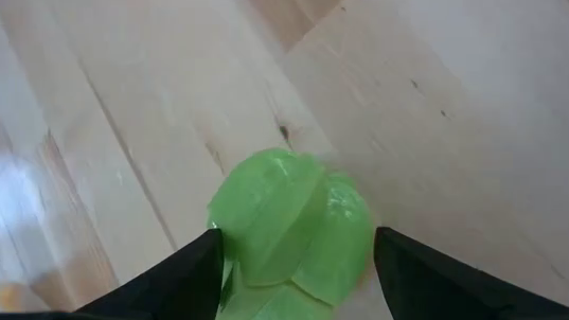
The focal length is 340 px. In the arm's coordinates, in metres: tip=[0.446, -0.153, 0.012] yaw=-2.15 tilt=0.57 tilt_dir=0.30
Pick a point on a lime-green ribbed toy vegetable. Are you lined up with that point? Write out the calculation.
Lime-green ribbed toy vegetable: pixel (287, 207)
Going straight down, the gripper lands at: (297, 244)
Gap right in the image ~ -0.002 m
Gap up in the image ~ 0.013 m
Image right, in the arm's axes = (cos(yaw), sin(yaw)) = (cos(-2.15), sin(-2.15)) = (-0.547, -0.837)
Image up, in the arm's axes = (-sin(yaw), cos(yaw)) = (0.837, -0.547)
Move = gap right * image right + gap up * image up = -0.002 * (-0.547, -0.837) + 0.013 * (0.837, -0.547) = (0.012, -0.005) m
Goal = tip + move = (0.446, -0.153) + (0.012, -0.005) = (0.458, -0.158) m
Distance to move = sqrt(0.012**2 + (-0.005)**2) = 0.013 m
Lined up (within 0.02 m)? 0.013 < 0.02, so yes
